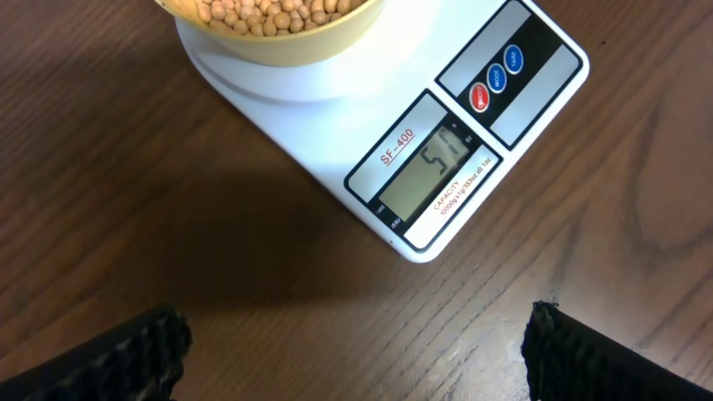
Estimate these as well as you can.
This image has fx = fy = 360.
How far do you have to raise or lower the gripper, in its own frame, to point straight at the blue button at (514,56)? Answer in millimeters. 57 up
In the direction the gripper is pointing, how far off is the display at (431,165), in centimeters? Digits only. 10.0
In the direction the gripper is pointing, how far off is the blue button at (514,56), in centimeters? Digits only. 13.5
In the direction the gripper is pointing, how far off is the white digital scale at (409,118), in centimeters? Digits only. 11.2
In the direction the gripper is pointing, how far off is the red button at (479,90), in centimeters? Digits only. 12.4
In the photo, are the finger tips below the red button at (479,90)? yes
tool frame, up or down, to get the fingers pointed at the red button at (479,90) up
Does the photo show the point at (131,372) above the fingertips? no
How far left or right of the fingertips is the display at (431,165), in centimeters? 3.7 right
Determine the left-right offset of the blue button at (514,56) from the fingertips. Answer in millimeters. 83 right
